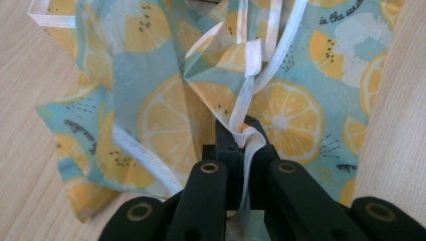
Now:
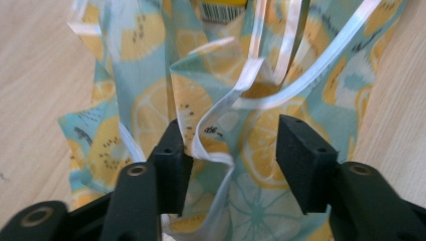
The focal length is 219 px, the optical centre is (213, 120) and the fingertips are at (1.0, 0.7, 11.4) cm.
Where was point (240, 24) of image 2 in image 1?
[227, 1]
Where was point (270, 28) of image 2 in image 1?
[256, 2]
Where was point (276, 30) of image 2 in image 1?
[262, 4]
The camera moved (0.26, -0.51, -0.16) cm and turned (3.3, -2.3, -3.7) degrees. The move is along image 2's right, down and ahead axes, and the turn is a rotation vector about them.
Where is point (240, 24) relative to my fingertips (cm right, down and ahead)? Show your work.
Same point in image 1: (227, 1)
Lens distortion: small
Corrected for the turn = (227, 1) rotated by (-3.3, 2.3, 3.7) degrees = (242, 18)
Shift in y = 18 - 24 = -6 px, too small to triangulate
Estimated depth ~ 16.4 cm
Right of the camera = (x - centre x) * depth / focal length = (240 - 213) * 16.4 / 219 = 2.0 cm
Down from the camera = (y - centre y) * depth / focal length = (24 - 120) * 16.4 / 219 = -7.2 cm
From the fingertips = (right, down, depth) - fingertips = (2.0, -7.2, 16.4) - (1.0, 0.7, 11.4) = (1.0, -7.9, 5.0) cm
Would closing now pinch that exact spot? no
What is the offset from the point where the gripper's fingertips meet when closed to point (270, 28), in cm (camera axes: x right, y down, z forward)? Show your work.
Same point in image 1: (256, 2)
Lens distortion: small
Corrected for the turn = (256, 2) rotated by (-3.3, 2.3, 3.7) degrees = (271, 20)
Shift in y = 20 - 28 = -8 px, too small to triangulate
Estimated depth ~ 14.5 cm
Right of the camera = (x - centre x) * depth / focal length = (270 - 213) * 14.5 / 219 = 3.8 cm
Down from the camera = (y - centre y) * depth / focal length = (28 - 120) * 14.5 / 219 = -6.1 cm
From the fingertips = (right, down, depth) - fingertips = (3.8, -6.1, 14.5) - (1.0, 0.7, 11.4) = (2.8, -6.8, 3.1) cm
Would closing now pinch that exact spot? no
